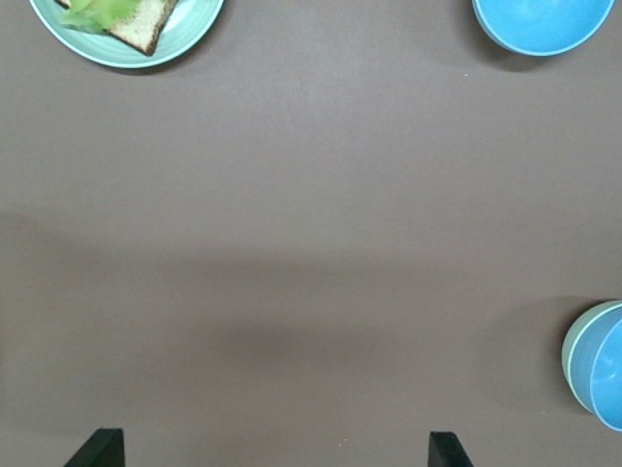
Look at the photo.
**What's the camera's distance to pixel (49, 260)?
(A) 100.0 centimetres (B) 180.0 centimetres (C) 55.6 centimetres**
(C) 55.6 centimetres

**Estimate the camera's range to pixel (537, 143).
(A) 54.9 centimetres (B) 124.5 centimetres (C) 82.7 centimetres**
(A) 54.9 centimetres

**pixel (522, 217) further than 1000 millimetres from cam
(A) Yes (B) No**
(B) No

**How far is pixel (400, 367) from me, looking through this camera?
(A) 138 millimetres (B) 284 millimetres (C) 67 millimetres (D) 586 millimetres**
(D) 586 millimetres

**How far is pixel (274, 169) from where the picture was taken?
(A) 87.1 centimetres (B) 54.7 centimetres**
(B) 54.7 centimetres

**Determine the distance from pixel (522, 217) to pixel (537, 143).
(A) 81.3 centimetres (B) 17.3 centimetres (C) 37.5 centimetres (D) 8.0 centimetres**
(D) 8.0 centimetres

